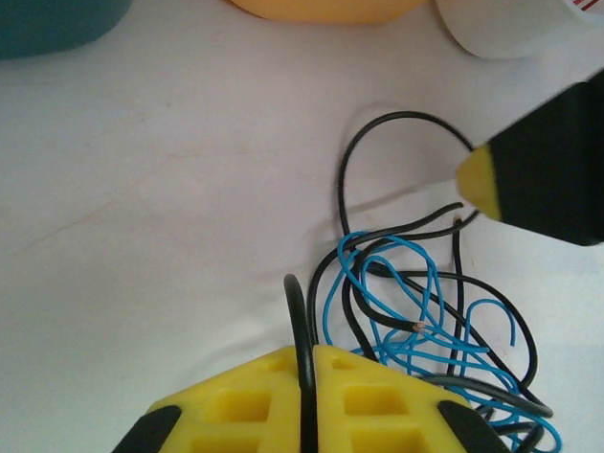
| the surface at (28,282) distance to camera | 10.5cm |
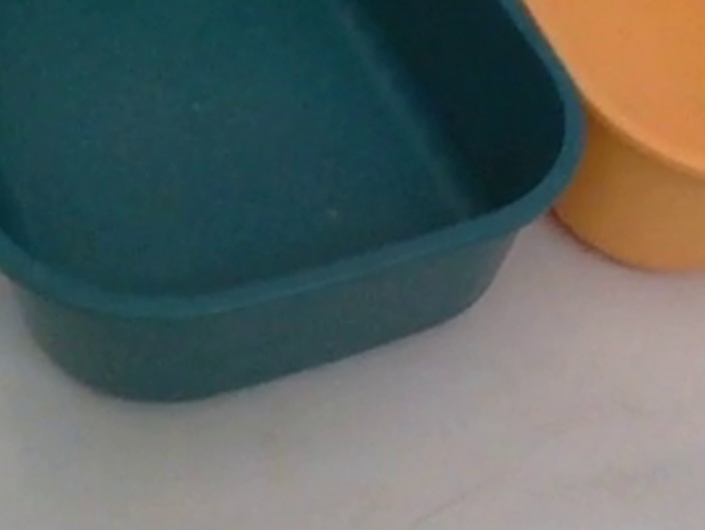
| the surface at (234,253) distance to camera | 31.8cm |
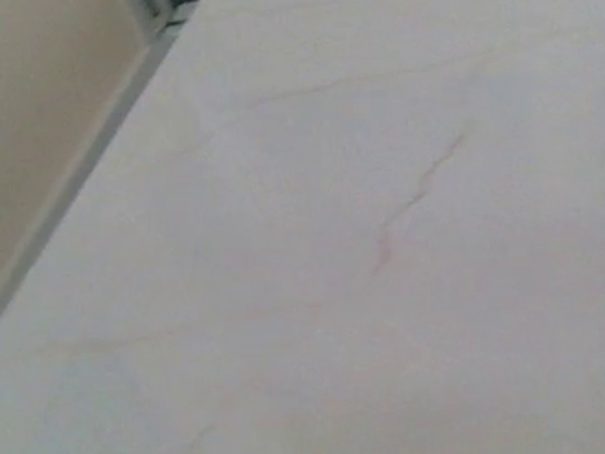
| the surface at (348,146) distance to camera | 36.6cm |
